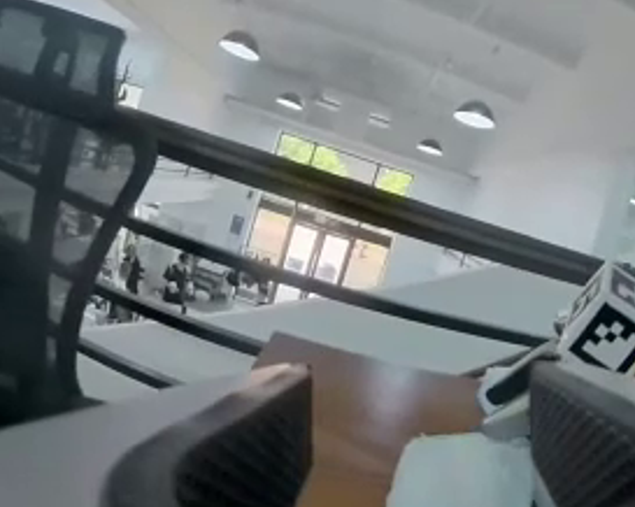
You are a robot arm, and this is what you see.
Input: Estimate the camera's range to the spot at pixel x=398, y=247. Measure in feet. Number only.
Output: 20.8
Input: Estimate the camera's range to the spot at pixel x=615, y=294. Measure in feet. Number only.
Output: 0.7
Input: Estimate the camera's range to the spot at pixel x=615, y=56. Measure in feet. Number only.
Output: 8.5
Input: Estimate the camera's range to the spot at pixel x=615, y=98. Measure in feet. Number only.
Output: 8.3
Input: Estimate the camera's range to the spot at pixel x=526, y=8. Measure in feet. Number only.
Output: 9.6
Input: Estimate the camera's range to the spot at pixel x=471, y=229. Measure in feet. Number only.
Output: 2.3
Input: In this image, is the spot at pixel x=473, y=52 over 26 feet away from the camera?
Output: No
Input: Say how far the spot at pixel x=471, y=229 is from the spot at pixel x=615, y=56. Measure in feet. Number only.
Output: 13.4
